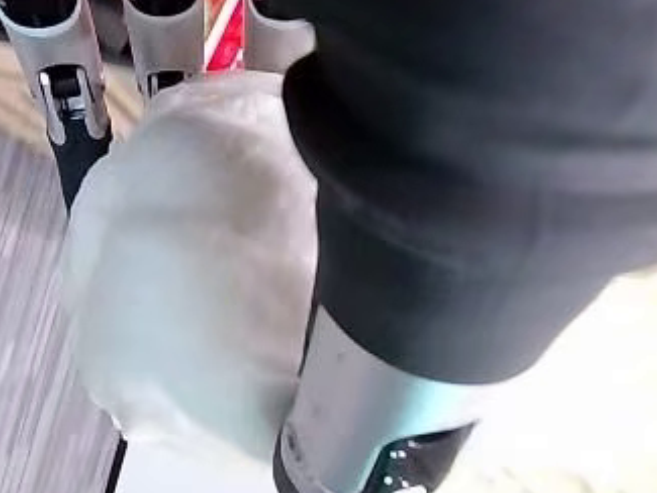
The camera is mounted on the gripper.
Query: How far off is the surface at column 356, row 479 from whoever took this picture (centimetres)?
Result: 10.0
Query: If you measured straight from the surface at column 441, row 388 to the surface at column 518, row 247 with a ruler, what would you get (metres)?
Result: 0.026
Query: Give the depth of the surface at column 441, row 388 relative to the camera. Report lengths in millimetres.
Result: 83
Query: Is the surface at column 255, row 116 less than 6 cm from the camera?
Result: No.
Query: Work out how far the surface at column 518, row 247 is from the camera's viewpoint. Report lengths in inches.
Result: 2.6
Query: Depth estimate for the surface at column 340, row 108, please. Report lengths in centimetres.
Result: 6.6
